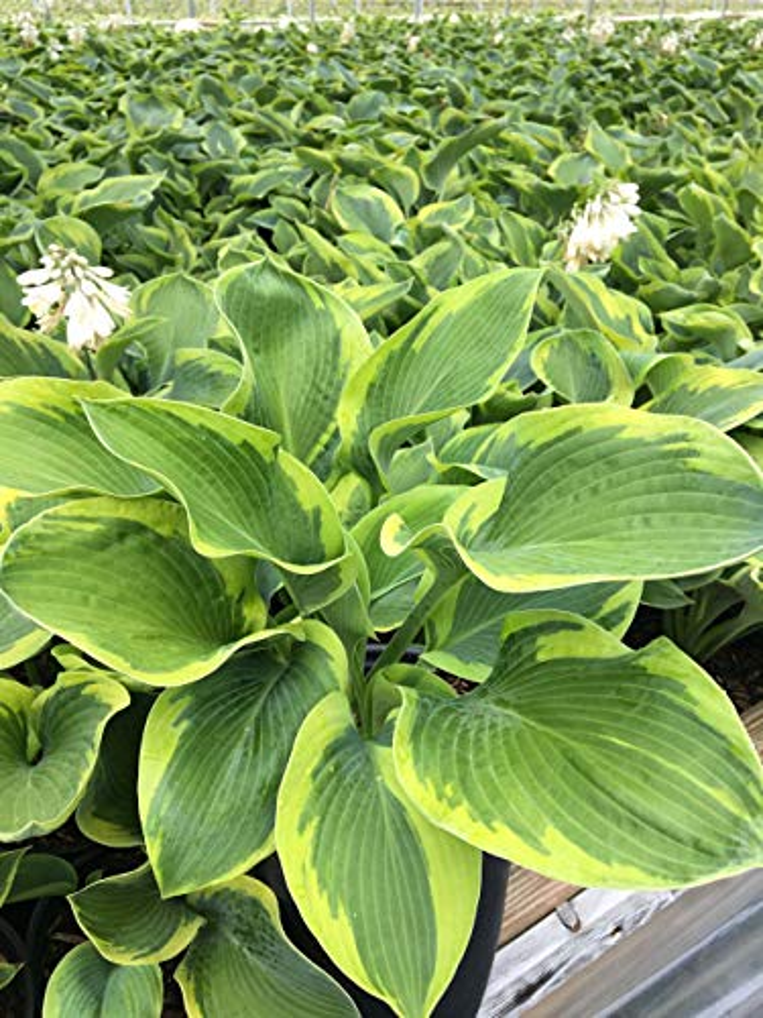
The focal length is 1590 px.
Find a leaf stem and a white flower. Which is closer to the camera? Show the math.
Leaf stem: at (409, 626), depth ≈ 100.5 cm
White flower: at (74, 298), depth ≈ 121.0 cm
Depths: 100.5 < 121.0
Closer to the camera: leaf stem
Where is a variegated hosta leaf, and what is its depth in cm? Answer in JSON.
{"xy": [228, 758], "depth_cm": 91.6}
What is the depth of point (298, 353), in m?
1.053
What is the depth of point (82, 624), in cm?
85.8
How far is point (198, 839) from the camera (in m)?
0.889
